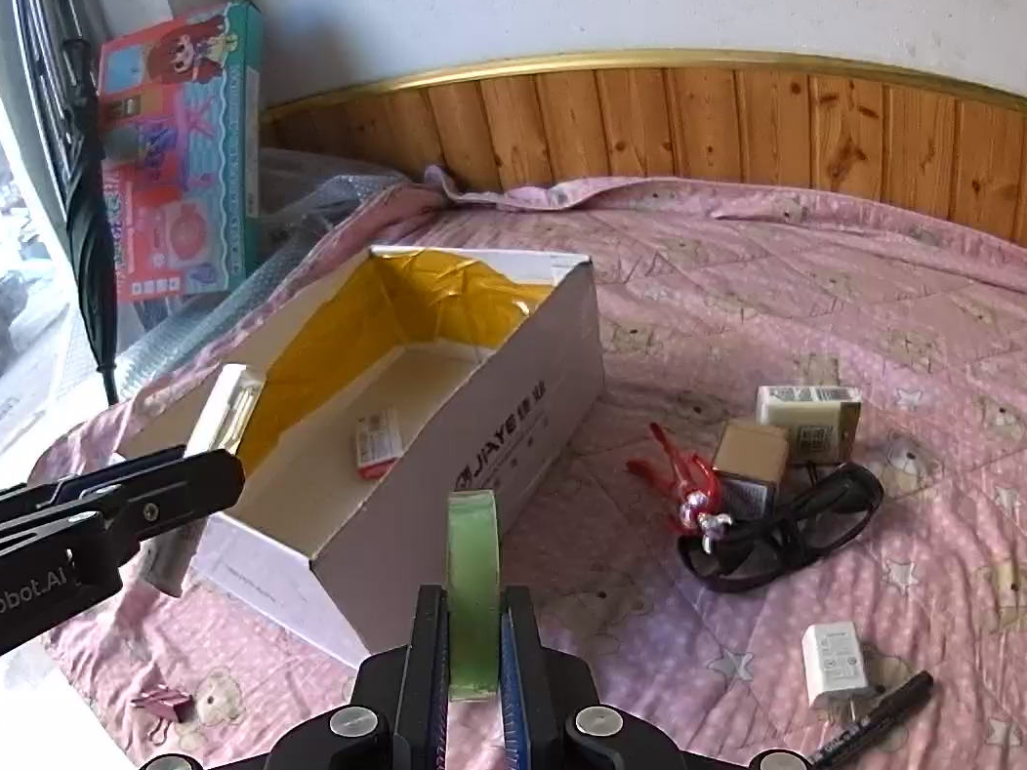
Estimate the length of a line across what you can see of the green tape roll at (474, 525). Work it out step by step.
True size ≈ 4.3 cm
Opposite edges: (470, 492), (476, 698)
Apparent size = √((476 − 470)² + (698 − 492)²) = 206 px
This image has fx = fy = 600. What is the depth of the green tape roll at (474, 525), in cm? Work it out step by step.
Distance from the camera = focal length × true size / apparent size = 600 × 4.3 / 206 = 12.5 cm
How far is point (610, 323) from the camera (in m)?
0.571
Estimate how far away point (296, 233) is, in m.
0.870
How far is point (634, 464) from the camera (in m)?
0.420
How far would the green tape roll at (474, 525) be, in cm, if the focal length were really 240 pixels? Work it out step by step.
Distance from the camera = focal length × true size / apparent size = 240 × 4.3 / 206 = 5.0 cm
